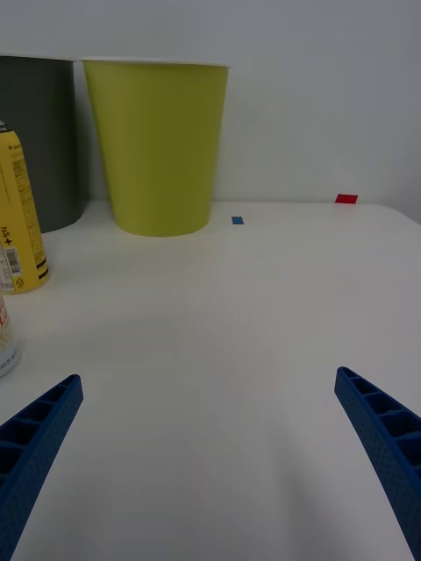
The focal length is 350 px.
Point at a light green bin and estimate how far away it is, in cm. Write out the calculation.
Position in the image: (159, 144)
Opposite edges: (147, 236), (154, 63)
Size in the image = sqrt((154 - 147)^2 + (236 - 63)^2) = 173 px
Actual size: about 22.6 cm
Distance from the camera = focal length * actual size / size in the image = 350 * 22.6 / 173 = 45.7 cm
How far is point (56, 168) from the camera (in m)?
0.49
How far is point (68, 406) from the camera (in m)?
0.13
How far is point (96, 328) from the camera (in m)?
0.33
